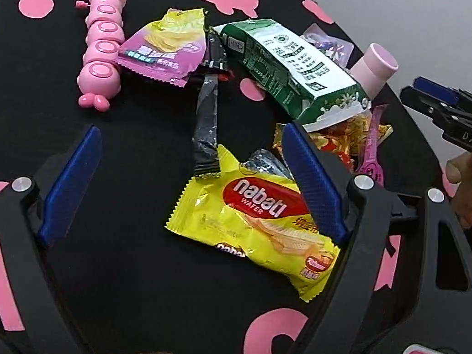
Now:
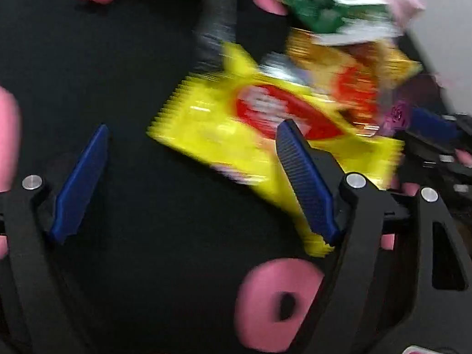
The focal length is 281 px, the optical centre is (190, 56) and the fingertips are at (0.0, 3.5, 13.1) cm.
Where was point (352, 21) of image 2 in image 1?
[329, 109]
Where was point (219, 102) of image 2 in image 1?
[216, 193]
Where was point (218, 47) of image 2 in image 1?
[213, 152]
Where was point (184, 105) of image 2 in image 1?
[187, 201]
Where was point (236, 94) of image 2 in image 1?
[230, 187]
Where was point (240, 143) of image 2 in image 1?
[236, 225]
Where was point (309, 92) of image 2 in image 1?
[291, 181]
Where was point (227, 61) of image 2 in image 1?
[222, 163]
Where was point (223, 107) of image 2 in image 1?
[219, 197]
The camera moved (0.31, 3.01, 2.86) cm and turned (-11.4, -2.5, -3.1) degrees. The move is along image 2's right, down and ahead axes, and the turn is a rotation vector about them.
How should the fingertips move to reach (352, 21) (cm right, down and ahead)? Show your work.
Same point in image 1: (329, 109)
Lens distortion: too large to triangulate
Estimated depth ≈ 16.6 cm
Right of the camera ≈ 11.0 cm
Down from the camera ≈ -2.3 cm
From the fingertips = (right, down, depth) - fingertips = (11.0, -2.3, 16.6) - (0.0, 3.5, 13.1) = (11.0, -5.8, 3.5) cm
Between the fingers? no
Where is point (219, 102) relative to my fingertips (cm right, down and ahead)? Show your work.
Same point in image 1: (216, 193)
Lens distortion: too large to triangulate
Estimated depth ≈ 14.3 cm
Right of the camera = (x - centre x) · depth / focal length = (219 - 190) · 14.3 / 281 = 1.5 cm
Down from the camera = (y - centre y) · depth / focal length = (102 - 56) · 14.3 / 281 = 2.3 cm
From the fingertips = (right, down, depth) - fingertips = (1.5, 2.3, 14.3) - (0.0, 3.5, 13.1) = (1.5, -1.2, 1.2) cm
Between the fingers? maybe
